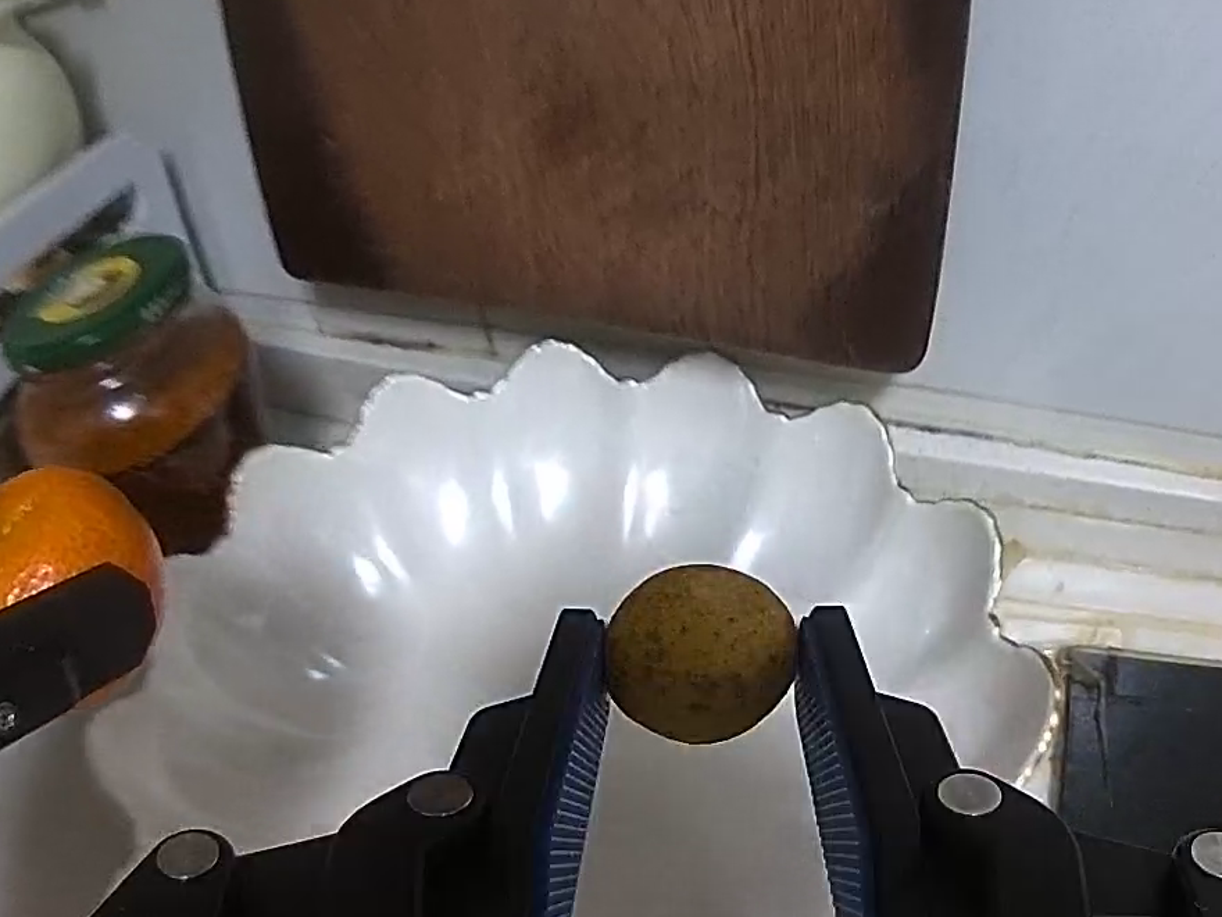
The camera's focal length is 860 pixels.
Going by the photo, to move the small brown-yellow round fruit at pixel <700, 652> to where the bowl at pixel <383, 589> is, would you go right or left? Left.
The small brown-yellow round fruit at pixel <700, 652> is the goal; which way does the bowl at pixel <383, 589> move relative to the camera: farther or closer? Closer.
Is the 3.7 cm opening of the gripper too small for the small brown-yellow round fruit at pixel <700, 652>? No.
